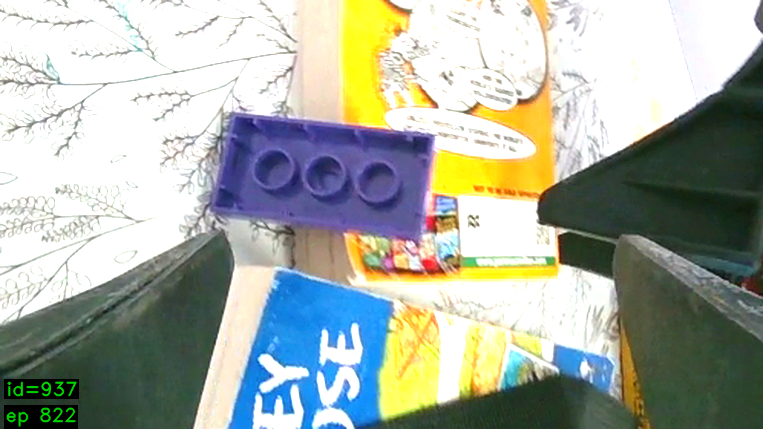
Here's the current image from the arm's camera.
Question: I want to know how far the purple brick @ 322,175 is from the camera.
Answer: Measured from the camera, the purple brick @ 322,175 is 197 mm away.

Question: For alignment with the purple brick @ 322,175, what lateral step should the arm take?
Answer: To be in line with the purple brick @ 322,175, the fingertips should slide 29 mm to the left.

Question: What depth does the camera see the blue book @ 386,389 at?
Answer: Measured from the camera, the blue book @ 386,389 is 208 mm away.

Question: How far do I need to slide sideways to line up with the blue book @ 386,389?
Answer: Measured sideways from the fingers, the position of the blue book @ 386,389 is 10 mm to the left.

